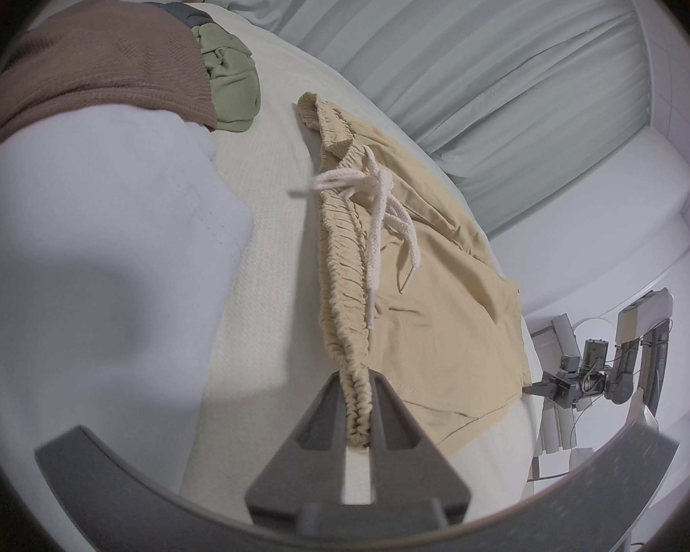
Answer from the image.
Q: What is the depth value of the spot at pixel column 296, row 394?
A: The spot at pixel column 296, row 394 sits about 7.3 cm away.
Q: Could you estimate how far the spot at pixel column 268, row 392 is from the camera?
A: Close to 6.7 cm.
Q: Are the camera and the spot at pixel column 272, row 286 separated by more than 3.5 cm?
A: yes
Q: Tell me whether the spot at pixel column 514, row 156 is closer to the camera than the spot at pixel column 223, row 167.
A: no
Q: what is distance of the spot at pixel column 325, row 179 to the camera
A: That's 11.3 cm.
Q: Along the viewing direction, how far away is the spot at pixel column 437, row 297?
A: Approximately 16.2 cm.
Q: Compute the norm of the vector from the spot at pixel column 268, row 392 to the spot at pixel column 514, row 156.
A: Estimated: 181.9 cm.
